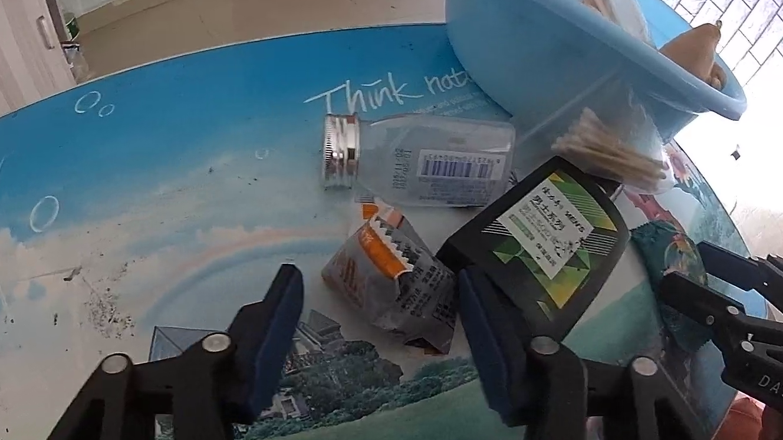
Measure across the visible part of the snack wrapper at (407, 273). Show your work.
Actual size ≈ 2.8 cm
Edges: (376, 326), (425, 244)
Size in the image = √((425 − 376)² + (326 − 244)²) = 96 px
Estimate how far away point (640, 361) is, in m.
0.061
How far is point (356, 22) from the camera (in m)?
1.250
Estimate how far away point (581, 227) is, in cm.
14.1
